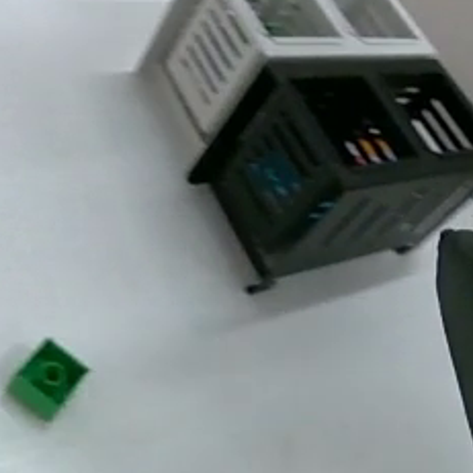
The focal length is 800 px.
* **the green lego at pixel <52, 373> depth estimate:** 45.4 cm.
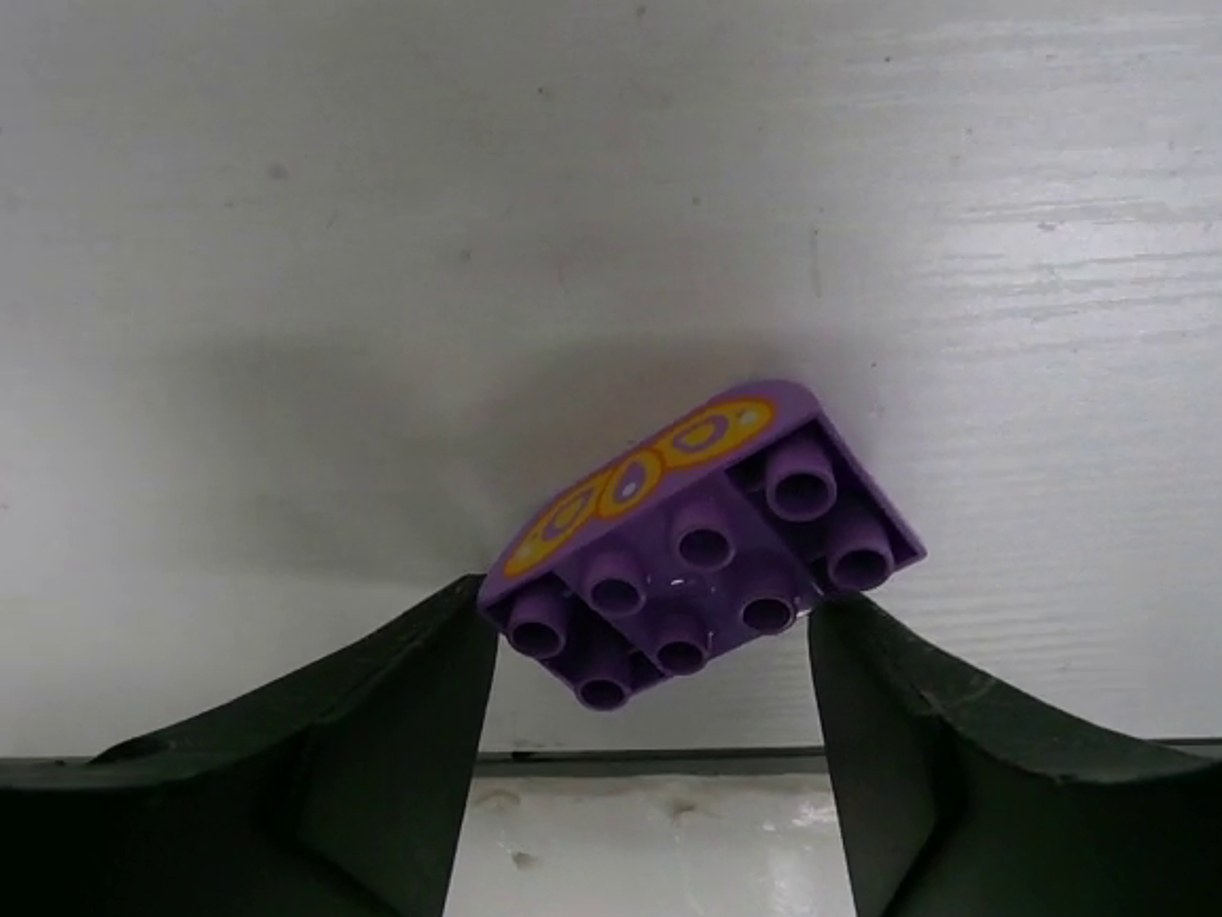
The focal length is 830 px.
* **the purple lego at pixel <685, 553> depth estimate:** 10.9 cm.
